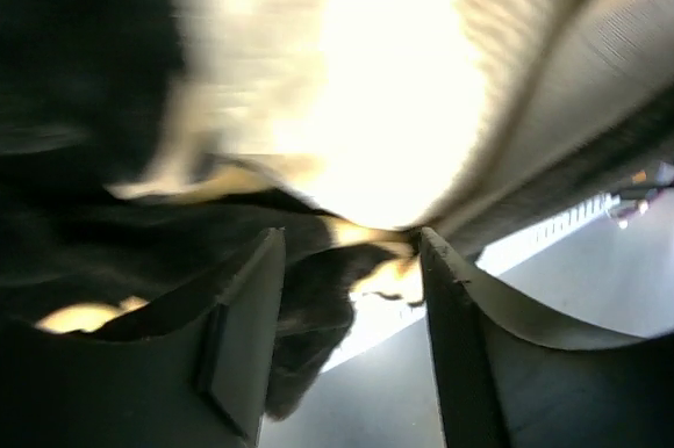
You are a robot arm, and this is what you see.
In this image, the bright cream pillow at <396, 88> sits on the gripper's right.
